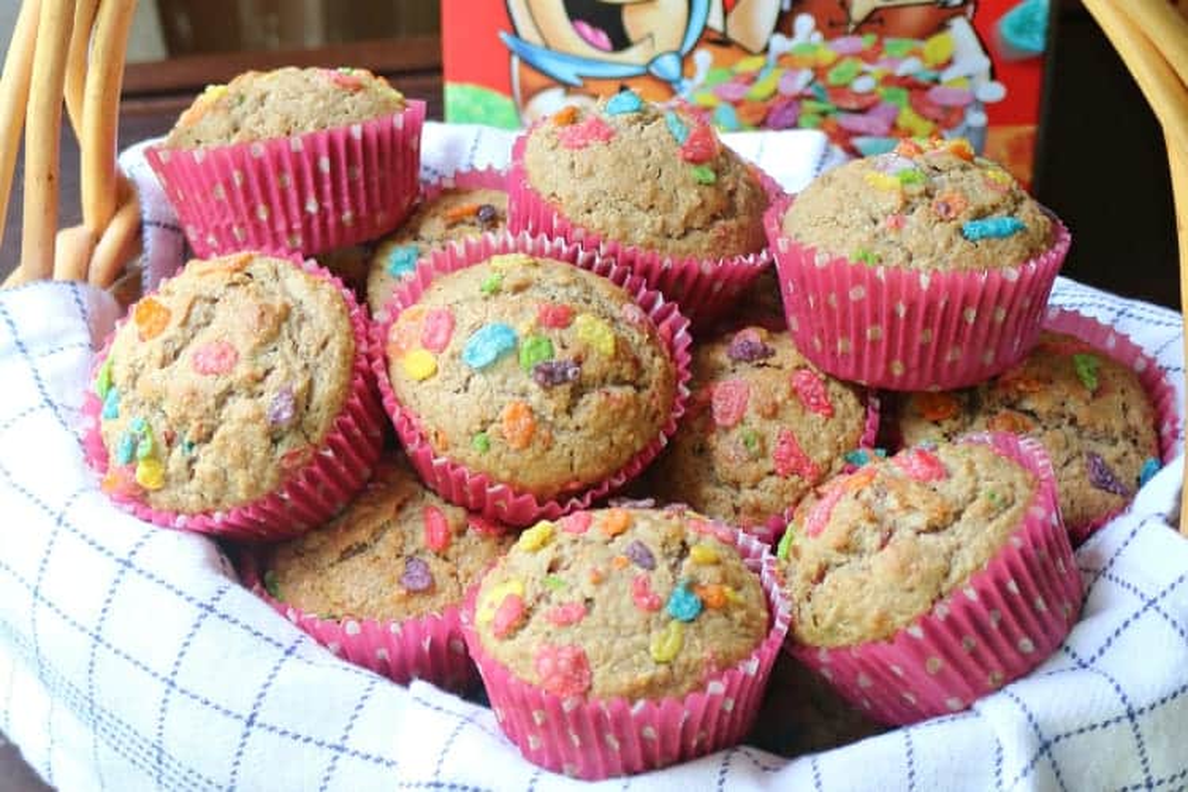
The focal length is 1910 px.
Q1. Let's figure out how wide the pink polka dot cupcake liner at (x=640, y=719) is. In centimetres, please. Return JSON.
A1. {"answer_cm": 6.1}

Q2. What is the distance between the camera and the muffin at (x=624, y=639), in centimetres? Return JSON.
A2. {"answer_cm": 42.0}

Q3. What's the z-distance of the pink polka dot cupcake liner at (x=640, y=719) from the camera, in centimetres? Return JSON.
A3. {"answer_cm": 41.0}

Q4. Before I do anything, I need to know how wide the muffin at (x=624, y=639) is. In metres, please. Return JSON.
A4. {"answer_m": 0.069}

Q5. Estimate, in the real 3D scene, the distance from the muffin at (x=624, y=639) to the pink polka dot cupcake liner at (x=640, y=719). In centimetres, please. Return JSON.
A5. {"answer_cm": 1.9}

